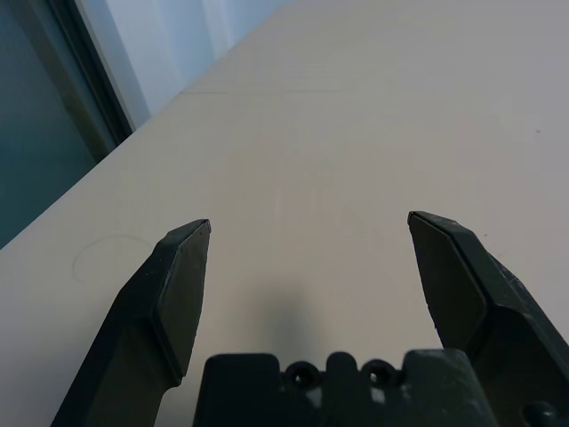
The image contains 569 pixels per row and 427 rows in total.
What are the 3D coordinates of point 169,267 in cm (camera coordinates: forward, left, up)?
(9.0, 3.0, -1.4)

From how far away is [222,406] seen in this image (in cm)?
5.7

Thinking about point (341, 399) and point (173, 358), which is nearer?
point (341, 399)

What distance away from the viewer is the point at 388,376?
6.1 cm

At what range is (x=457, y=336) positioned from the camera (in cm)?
8.8

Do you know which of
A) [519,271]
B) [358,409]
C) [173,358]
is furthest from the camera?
[519,271]

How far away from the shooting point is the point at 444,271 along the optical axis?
0.096m

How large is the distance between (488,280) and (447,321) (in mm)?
19

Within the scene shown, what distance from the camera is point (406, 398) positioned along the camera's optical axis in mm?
56

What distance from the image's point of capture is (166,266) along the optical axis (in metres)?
0.090

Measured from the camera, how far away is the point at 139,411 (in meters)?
0.075

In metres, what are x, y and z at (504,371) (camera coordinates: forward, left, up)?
(0.075, -0.047, -0.034)

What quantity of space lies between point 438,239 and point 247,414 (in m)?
0.072

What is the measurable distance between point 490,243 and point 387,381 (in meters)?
0.194

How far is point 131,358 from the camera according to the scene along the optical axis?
7.4 centimetres

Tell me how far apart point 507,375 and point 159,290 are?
8.0cm

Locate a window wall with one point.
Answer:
(53,116)

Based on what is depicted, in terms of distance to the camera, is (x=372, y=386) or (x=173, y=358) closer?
(x=372, y=386)
